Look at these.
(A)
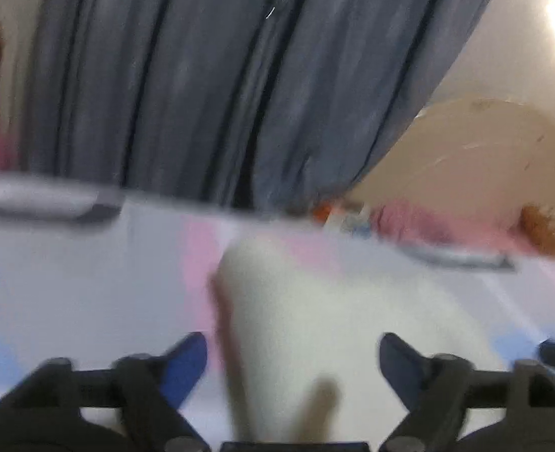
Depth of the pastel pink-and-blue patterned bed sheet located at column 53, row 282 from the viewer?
8.3 in
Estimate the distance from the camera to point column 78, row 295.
8.3 in
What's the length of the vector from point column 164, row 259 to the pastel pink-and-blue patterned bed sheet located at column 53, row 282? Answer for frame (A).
3.4 in
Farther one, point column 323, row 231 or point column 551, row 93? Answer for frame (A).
point column 551, row 93
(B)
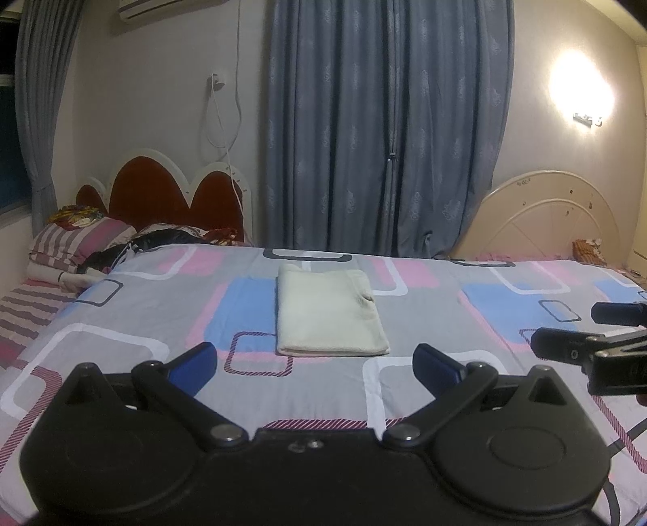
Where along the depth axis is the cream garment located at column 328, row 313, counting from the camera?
20.9 in
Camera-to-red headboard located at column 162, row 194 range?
63.8 in
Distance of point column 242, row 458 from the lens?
2.1 in
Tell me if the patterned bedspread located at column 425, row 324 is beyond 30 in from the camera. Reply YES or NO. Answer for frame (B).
NO
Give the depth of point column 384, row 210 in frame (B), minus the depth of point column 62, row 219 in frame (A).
53.4 in
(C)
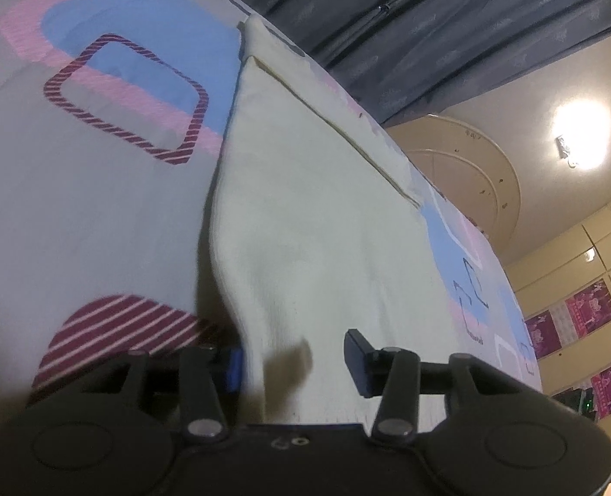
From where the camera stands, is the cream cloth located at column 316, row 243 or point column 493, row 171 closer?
the cream cloth located at column 316, row 243
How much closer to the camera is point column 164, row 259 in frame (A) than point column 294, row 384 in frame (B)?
5.2 in
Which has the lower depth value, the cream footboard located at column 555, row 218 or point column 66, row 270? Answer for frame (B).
point column 66, row 270
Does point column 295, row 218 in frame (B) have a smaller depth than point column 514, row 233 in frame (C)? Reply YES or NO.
YES
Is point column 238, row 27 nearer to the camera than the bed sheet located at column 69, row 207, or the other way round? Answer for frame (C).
the bed sheet located at column 69, row 207
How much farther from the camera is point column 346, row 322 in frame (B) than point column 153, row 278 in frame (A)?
10.5 in
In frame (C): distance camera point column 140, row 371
3.1 in
